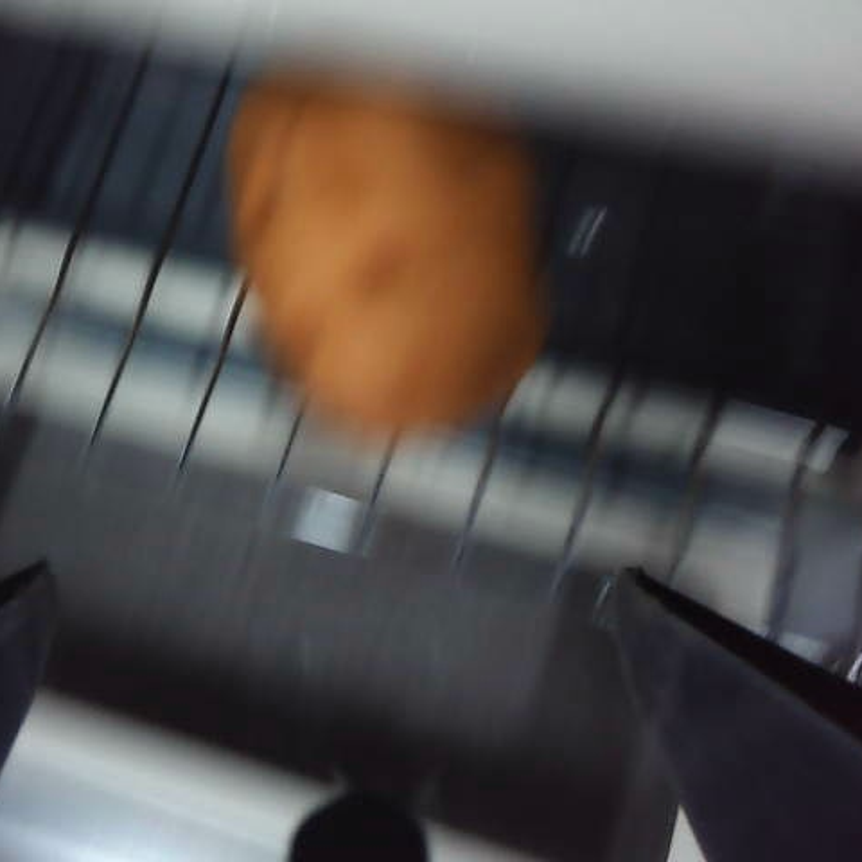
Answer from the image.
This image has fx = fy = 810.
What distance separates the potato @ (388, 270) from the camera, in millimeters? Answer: 148
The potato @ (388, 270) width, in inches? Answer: 2.3
